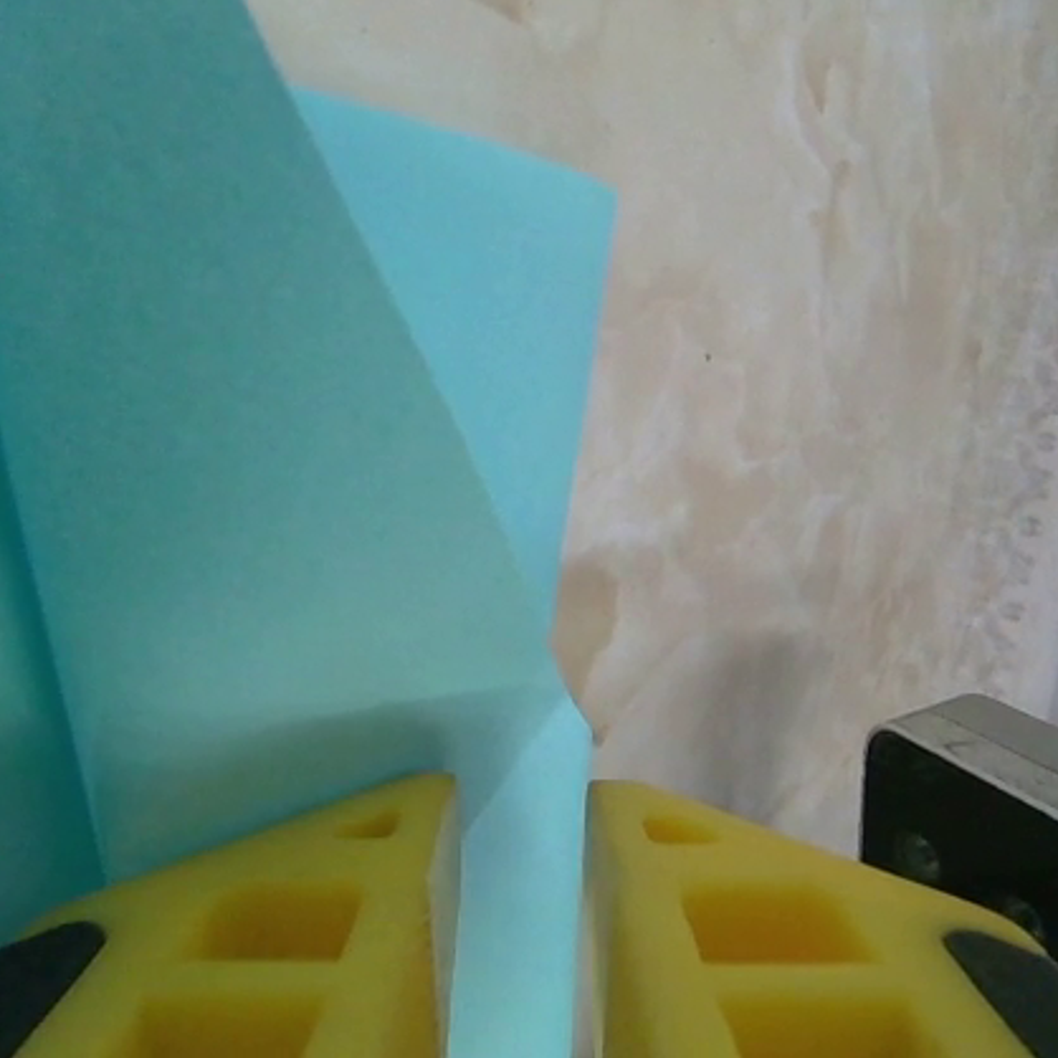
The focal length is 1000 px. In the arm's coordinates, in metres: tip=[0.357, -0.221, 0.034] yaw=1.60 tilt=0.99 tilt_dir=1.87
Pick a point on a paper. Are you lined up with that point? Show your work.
Paper: pixel (282, 342)
Where the gripper would land if lowered vertically: (470, 806)
Offset right in the picture ≈ -0.021 m
Offset up in the picture ≈ 0.047 m
Picture right, in the arm's axes = (cos(yaw), sin(yaw)) = (cos(1.60), sin(1.60)) = (-0.029, 1.000)
Picture up, in the arm's axes = (-sin(yaw), cos(yaw)) = (-1.000, -0.029)
Move = offset right × picture right + offset up × picture up = -0.021 × (-0.029, 1.000) + 0.047 × (-1.000, -0.029) = (-0.046, -0.022) m
Target = tip + move = (0.357, -0.221) + (-0.046, -0.022) = (0.311, -0.243) m
Length of the move = √((-0.046)² + (-0.022)²) = 0.051 m
Lined up (within 0.02 m)? 0.051 ≥ 0.02, so no
